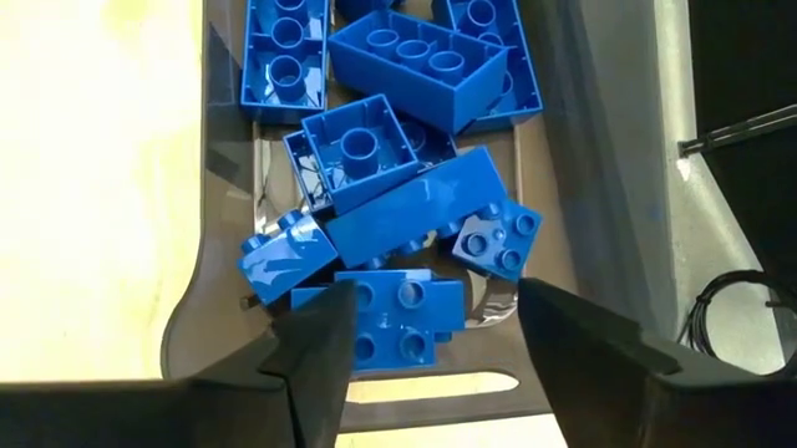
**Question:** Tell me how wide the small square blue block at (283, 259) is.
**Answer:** 0.019 metres

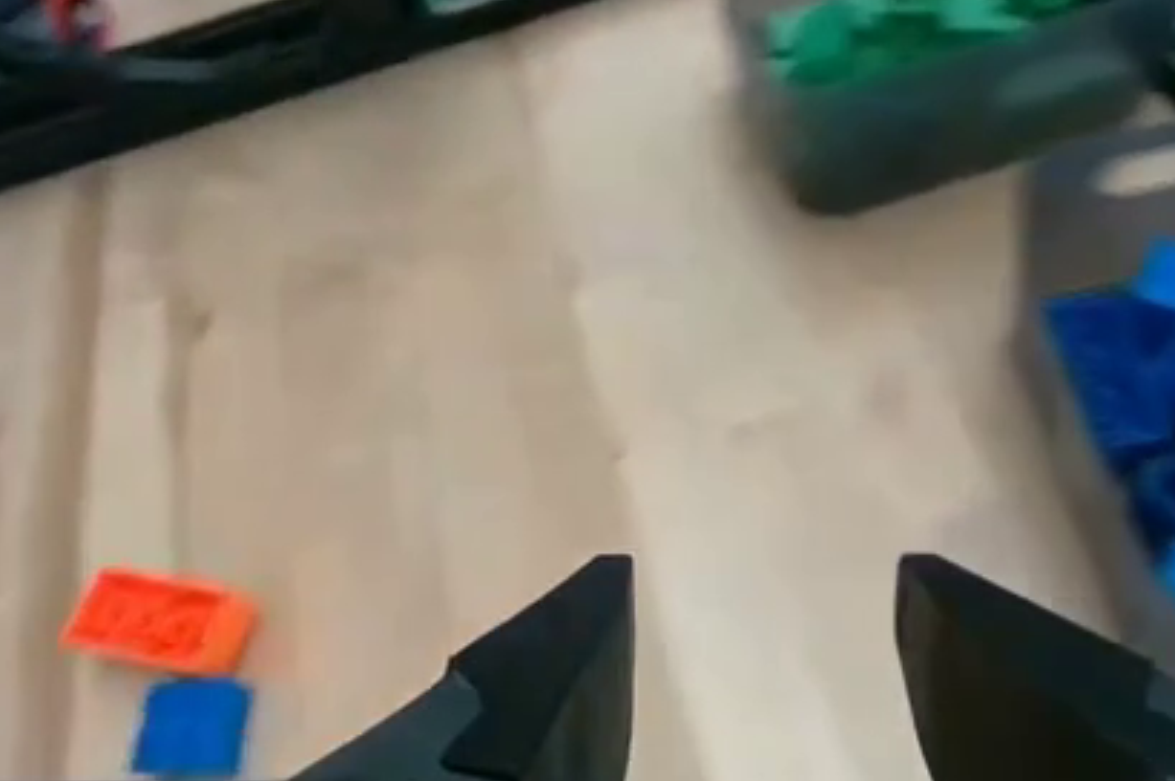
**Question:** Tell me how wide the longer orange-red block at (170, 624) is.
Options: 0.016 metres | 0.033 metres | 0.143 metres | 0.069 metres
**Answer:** 0.033 metres

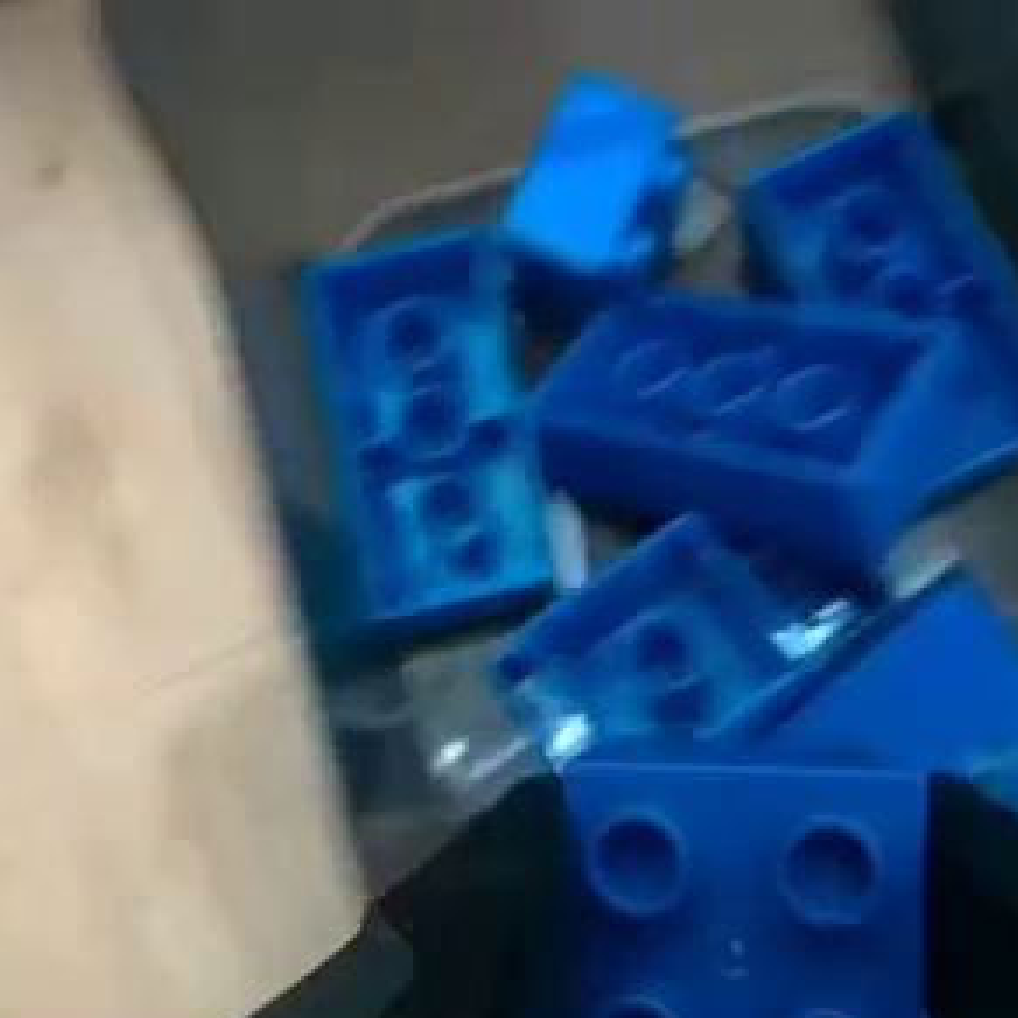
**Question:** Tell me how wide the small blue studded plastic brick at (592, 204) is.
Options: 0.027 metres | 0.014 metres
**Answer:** 0.027 metres

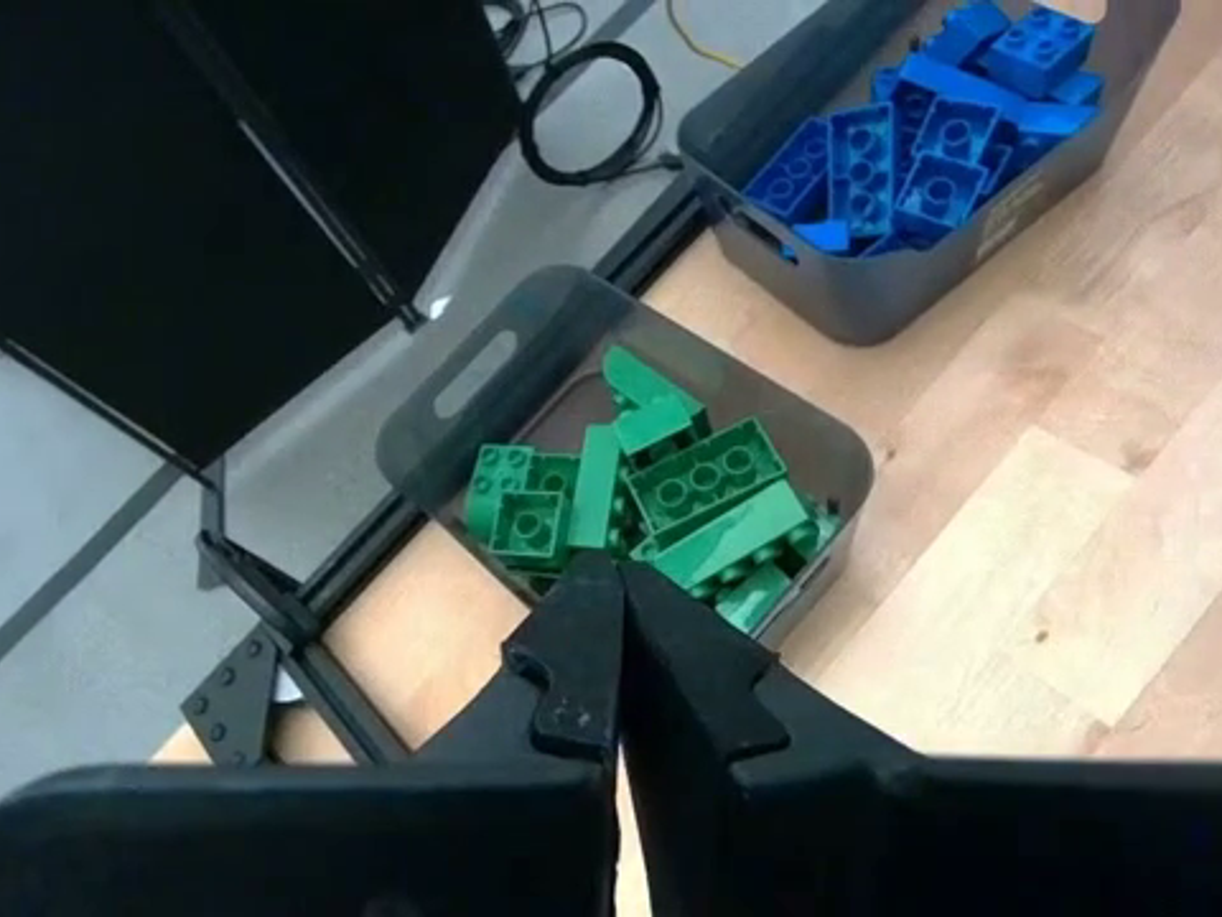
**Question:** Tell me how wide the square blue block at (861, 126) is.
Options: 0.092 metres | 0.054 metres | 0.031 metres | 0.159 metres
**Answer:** 0.031 metres

